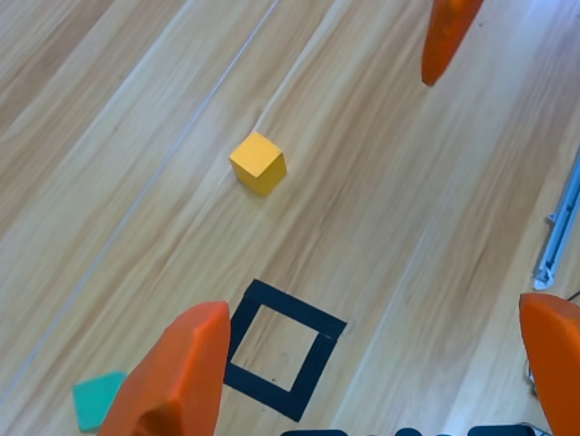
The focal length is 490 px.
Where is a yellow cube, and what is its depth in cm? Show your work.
Location: (260, 165)
Edge pixels: (240, 145), (278, 183)
Span in pixels = √((278 − 240)² + (183 − 145)²) = 54 px
Actual span ≈ 5.2 cm
Depth = focal length × actual span / span in pixels = 490 × 5.2 / 54 = 47.2 cm
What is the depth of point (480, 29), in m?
0.577
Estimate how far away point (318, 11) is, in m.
0.590
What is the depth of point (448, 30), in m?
0.185
